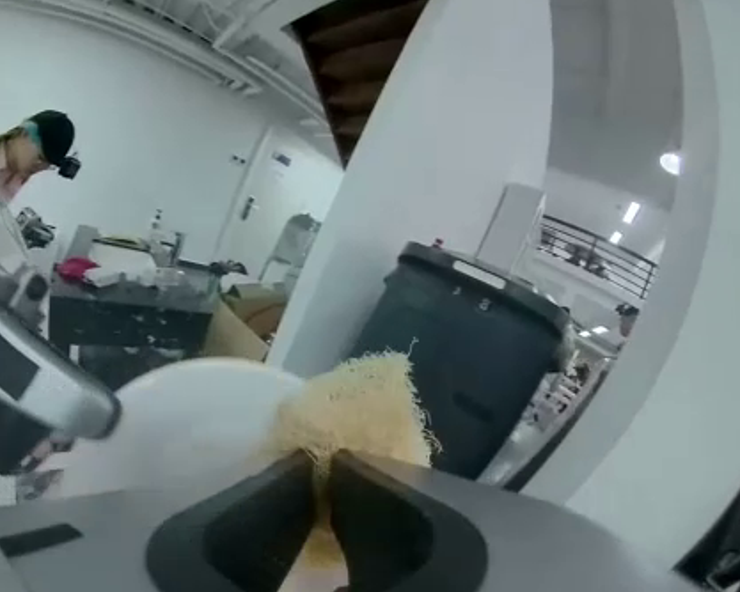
- nearer of the spot at (286, 351) and the scrubber near (361, 412): the scrubber near (361, 412)
- measured depth of the spot at (126, 259): 36.4 in
- point-to-point distance the scrubber near (361, 412)–the plate near (183, 422): 3.2 in
- measured depth of the spot at (423, 146): 37.9 in
- viewer distance to the spot at (141, 116): 74.9 in
- the plate near (183, 422) distance from lens: 3.7 in
